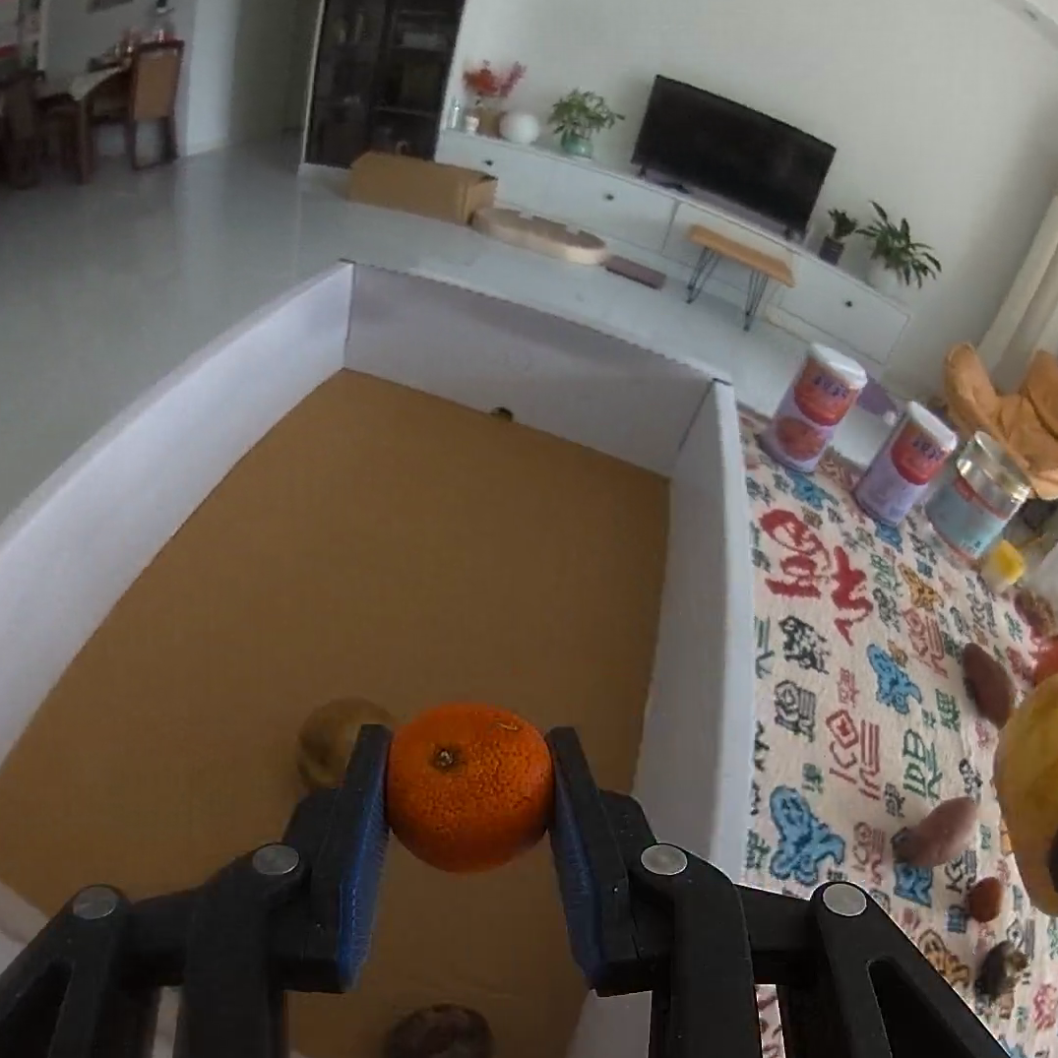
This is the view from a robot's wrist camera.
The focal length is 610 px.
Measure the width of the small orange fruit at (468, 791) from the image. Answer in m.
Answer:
Best guess: 0.029 metres.
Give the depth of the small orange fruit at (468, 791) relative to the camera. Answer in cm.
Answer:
About 9.7 centimetres.
